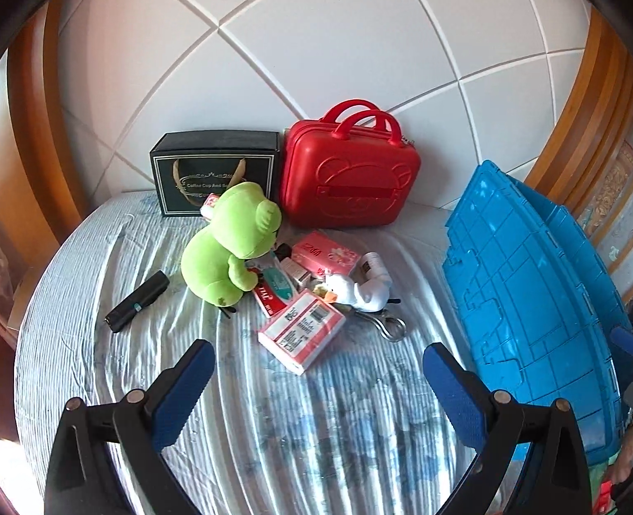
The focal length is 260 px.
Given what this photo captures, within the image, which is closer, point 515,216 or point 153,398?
point 153,398

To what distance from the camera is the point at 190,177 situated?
484 millimetres

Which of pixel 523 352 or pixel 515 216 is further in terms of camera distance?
pixel 515 216

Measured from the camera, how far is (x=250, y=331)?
1.352ft

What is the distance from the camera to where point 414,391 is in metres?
0.390

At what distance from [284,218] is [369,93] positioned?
1.255 feet

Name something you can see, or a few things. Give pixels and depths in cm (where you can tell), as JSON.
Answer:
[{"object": "red-and-white box", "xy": [302, 335], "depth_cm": 37.4}, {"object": "blue crate", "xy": [535, 304]}, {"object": "green frog plush", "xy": [230, 246], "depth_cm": 36.4}, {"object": "black gift box", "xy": [213, 178], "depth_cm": 49.8}, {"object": "red case", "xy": [350, 184], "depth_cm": 51.3}, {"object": "black torch", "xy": [136, 296], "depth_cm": 37.6}]

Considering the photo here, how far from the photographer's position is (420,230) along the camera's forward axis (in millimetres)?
708

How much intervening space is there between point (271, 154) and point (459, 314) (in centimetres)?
54.0

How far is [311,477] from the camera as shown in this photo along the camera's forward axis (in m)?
0.267

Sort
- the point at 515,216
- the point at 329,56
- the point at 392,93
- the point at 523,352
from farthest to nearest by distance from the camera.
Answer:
the point at 392,93 → the point at 329,56 → the point at 515,216 → the point at 523,352

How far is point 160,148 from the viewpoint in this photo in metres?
0.429

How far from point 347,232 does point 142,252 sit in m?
0.487

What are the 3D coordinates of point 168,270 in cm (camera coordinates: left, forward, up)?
(30.1, 45.5, -2.3)

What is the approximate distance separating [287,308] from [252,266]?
3.93 inches

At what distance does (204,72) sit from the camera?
42.2 centimetres

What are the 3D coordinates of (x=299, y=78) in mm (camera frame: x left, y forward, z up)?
(39, 480, 414)

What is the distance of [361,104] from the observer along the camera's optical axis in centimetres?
47.4
